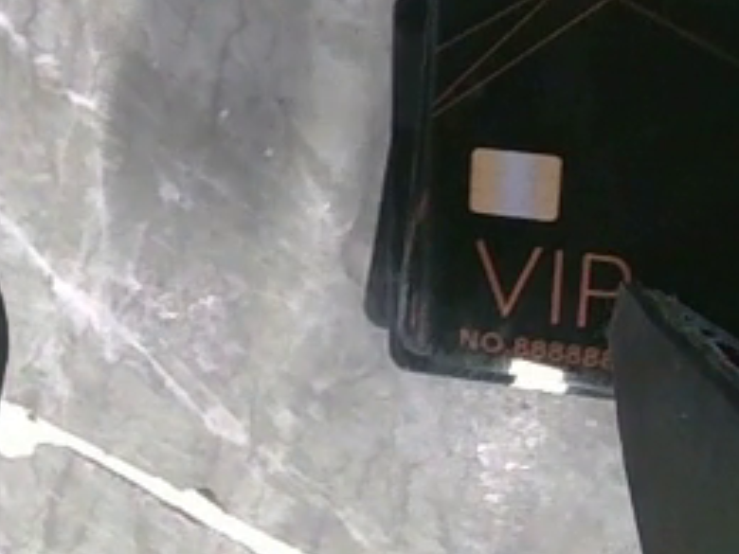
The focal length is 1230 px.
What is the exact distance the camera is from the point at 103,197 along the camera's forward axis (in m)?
0.180

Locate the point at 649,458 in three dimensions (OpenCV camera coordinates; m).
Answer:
(0.030, 0.019, 0.133)

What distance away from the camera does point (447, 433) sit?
0.178 metres

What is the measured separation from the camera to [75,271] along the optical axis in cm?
18.6

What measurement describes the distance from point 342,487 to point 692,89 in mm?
80

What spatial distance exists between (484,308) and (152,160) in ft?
0.171

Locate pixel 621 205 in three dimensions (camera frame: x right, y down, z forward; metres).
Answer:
(0.031, -0.009, 0.152)

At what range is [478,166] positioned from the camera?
6.11 inches

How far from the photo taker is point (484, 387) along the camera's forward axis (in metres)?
0.174

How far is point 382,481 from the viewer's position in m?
0.184

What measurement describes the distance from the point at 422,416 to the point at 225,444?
3.2 cm

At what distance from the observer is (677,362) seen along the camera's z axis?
120mm

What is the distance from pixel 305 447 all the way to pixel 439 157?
0.054 m

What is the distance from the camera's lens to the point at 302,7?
160mm

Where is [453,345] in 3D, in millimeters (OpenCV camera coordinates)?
(11, 9, 169)

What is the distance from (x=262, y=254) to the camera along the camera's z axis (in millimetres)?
176
